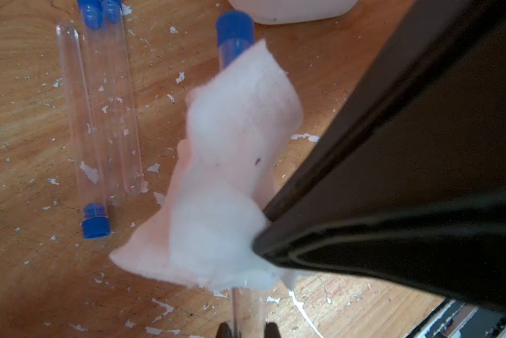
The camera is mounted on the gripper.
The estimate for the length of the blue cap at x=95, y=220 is 0.9 inches.
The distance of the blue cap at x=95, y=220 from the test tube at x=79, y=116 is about 3.2 inches.
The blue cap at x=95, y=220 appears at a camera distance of 6.3 inches.
